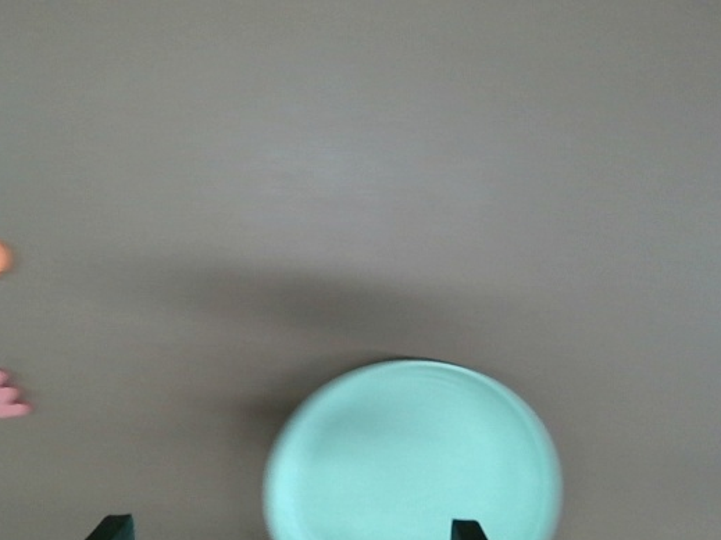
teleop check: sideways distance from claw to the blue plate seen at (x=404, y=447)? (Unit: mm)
64 millimeters right
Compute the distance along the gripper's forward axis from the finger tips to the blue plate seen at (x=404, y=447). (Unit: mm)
about 213 millimeters
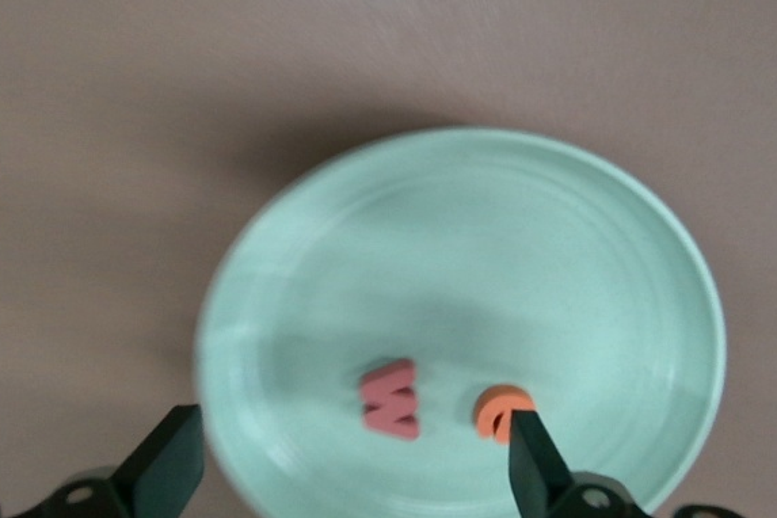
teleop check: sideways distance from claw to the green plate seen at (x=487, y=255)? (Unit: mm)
47 millimeters right
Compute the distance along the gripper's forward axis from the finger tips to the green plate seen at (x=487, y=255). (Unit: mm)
about 47 millimeters
